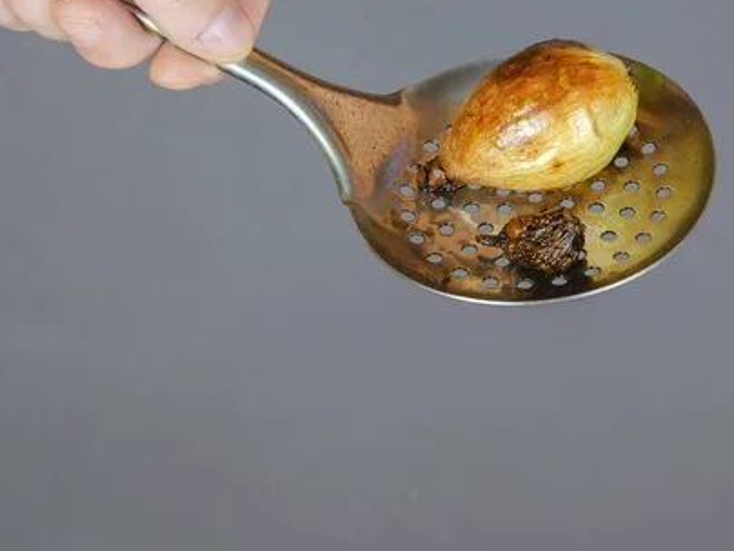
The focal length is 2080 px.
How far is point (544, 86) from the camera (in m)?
0.609
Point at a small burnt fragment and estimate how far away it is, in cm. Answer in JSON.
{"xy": [542, 240], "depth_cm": 59.5}
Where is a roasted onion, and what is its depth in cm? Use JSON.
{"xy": [542, 119], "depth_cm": 60.5}
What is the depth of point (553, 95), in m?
0.608
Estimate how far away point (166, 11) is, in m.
0.573
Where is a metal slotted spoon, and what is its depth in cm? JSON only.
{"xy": [467, 215], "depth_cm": 61.6}
